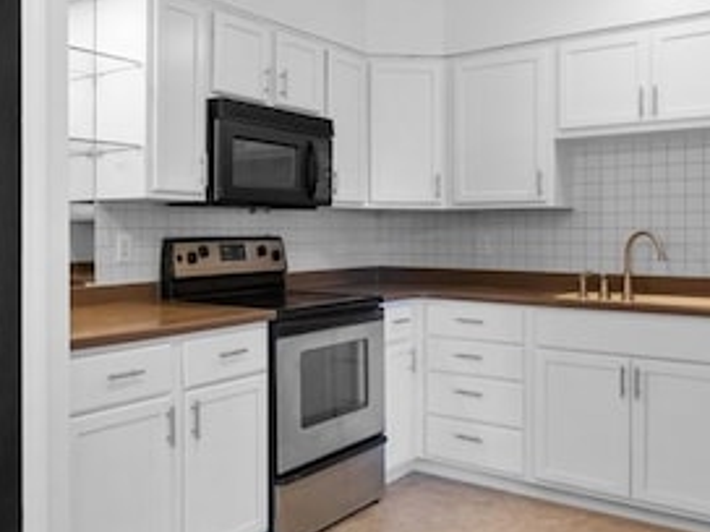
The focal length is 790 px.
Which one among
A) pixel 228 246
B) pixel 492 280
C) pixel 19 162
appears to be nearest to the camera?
pixel 19 162

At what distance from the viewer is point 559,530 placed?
10.7ft

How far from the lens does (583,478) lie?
3.46m

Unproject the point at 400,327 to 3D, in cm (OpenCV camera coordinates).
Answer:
(20, 28, 375)

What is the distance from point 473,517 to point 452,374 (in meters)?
0.69

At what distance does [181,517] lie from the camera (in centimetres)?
253

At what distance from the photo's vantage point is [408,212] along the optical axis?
15.2ft

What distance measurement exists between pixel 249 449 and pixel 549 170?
6.67 ft

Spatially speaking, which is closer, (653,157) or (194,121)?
(194,121)

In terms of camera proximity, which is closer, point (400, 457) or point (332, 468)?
point (332, 468)

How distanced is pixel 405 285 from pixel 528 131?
1.08 meters

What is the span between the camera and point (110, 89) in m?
2.89

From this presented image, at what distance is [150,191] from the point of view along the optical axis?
2836 mm

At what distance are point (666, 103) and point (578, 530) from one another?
185 centimetres

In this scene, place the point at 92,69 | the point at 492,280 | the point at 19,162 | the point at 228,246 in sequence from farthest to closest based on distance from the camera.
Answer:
the point at 492,280
the point at 228,246
the point at 92,69
the point at 19,162

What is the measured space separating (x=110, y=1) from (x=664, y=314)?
8.09 ft

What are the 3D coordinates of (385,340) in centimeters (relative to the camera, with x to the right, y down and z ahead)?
(12, 33, 359)

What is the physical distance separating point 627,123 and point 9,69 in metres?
2.76

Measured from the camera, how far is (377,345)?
344 centimetres

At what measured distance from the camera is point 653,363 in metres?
3.28

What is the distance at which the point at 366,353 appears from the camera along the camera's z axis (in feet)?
11.1

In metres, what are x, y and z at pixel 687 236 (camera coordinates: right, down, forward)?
(1.53, -0.15, 3.79)

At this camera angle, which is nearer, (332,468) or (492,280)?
(332,468)
